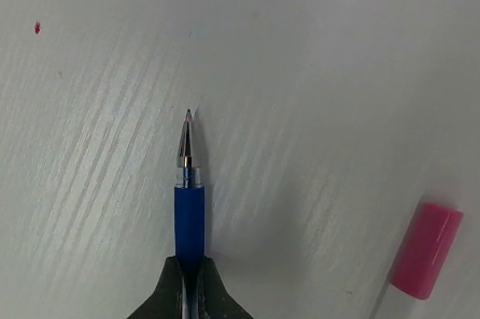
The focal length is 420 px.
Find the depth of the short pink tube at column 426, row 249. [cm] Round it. 14 centimeters, roughly.
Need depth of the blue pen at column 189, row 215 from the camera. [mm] I'd estimate 141 millimeters.
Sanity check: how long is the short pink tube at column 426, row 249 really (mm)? I'd put the short pink tube at column 426, row 249 at 31 millimeters.
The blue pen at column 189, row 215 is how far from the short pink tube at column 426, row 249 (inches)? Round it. Roughly 3 inches in a straight line.
